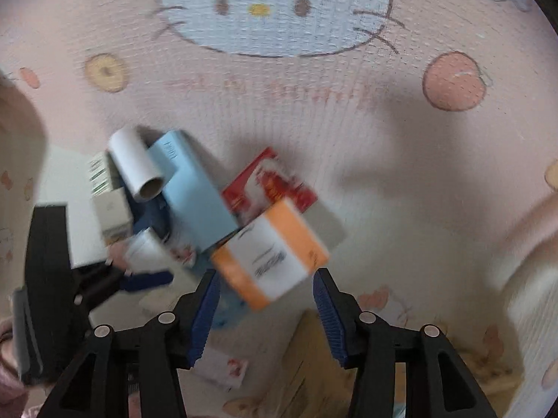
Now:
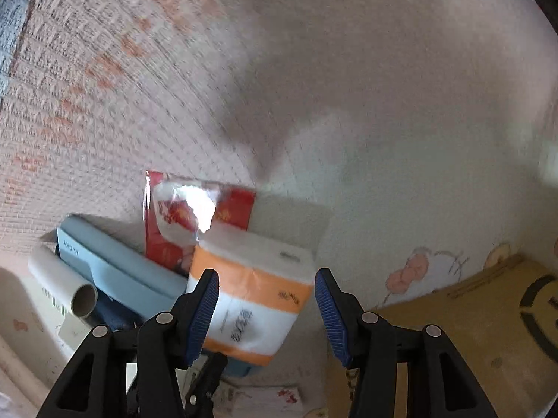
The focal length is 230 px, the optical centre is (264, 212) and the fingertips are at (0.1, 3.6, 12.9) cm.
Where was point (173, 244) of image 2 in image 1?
[247, 199]
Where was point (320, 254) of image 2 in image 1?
[331, 254]
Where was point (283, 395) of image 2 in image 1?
[231, 365]
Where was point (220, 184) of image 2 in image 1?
[302, 182]
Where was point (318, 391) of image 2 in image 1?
[263, 375]
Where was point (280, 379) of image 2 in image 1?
[238, 347]
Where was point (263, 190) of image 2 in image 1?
[322, 200]
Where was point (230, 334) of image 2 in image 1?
[258, 267]
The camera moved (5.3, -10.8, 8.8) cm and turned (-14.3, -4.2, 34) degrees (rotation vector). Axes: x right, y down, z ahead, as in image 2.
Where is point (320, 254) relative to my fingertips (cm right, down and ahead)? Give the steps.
Match in image 1: (331, 254)
Lens distortion: small
Corrected for the turn = (331, 254) rotated by (14.3, 4.2, -34) degrees = (345, 149)
Parallax in y = 149 - 254 = -105 px
Pixels from centre = 149 - 212 = -63 px
Depth = (focal length * move down - pixels from centre * move ahead) / parallax = (230 * (-10.8) - (-63) * 8.8) / (-105) = (-2484 - (-554.4)) / (-105) = -1929.6 / (-105) = 18.4 cm
Right of the camera ≈ 4.7 cm
Down from the camera ≈ 3.5 cm
Offset = (right, down, depth) - fingertips = (4.7, 3.5, 18.4) - (0.1, 3.6, 12.9) = (4.6, -0.1, 5.5) cm
Between the fingers? no
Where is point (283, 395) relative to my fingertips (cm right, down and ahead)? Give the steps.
Match in image 1: (231, 365)
Lens distortion: too large to triangulate
Depth by eye ≈ 22.6 cm
Right of the camera ≈ 2.5 cm
Down from the camera ≈ 23.7 cm
Offset = (right, down, depth) - fingertips = (2.5, 23.7, 22.6) - (0.1, 3.6, 12.9) = (2.4, 20.1, 9.7) cm
Between the fingers? no
